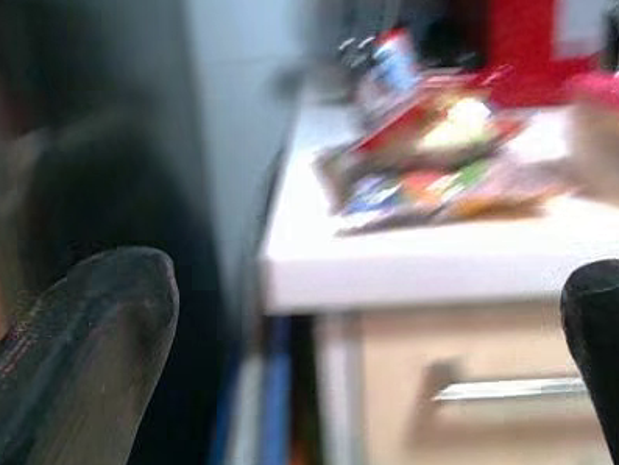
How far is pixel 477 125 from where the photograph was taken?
0.340m

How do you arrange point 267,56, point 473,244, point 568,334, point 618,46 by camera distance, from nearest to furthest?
point 568,334 → point 473,244 → point 618,46 → point 267,56

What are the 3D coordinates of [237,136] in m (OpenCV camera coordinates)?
(-0.102, -0.135, 0.895)

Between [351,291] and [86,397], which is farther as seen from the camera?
[351,291]

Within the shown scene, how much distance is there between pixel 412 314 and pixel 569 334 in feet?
0.873

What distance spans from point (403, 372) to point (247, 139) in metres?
0.576

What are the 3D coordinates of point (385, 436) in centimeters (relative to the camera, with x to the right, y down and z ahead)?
(4.8, 12.9, 40.5)

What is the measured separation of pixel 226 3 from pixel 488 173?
0.602 metres

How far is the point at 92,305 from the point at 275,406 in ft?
0.954

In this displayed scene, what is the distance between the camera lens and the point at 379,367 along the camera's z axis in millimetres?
382

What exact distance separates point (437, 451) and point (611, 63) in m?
0.473

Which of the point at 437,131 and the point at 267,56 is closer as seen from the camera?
the point at 437,131

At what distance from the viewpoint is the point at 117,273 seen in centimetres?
8.5

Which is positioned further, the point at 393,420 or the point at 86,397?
the point at 393,420

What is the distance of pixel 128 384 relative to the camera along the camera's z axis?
3.25 inches

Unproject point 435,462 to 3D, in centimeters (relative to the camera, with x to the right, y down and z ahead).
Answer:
(8.1, 14.9, 41.2)

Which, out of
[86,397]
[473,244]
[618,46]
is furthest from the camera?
[618,46]

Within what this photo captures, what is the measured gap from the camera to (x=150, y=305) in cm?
8.9

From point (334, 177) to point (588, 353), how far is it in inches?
12.09

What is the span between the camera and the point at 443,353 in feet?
1.228

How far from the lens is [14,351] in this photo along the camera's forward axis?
68mm

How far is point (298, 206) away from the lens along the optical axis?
0.386m

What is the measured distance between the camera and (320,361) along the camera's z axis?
0.382 metres
